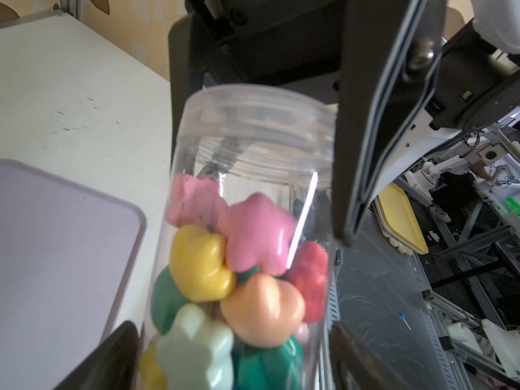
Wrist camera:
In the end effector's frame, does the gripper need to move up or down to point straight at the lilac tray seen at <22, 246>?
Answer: down
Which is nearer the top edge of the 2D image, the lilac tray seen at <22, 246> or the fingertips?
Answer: the lilac tray seen at <22, 246>
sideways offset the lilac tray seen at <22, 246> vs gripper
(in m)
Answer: 0.258m left
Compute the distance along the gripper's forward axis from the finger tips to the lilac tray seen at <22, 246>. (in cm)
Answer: 16.5cm
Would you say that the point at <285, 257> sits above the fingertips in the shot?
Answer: yes
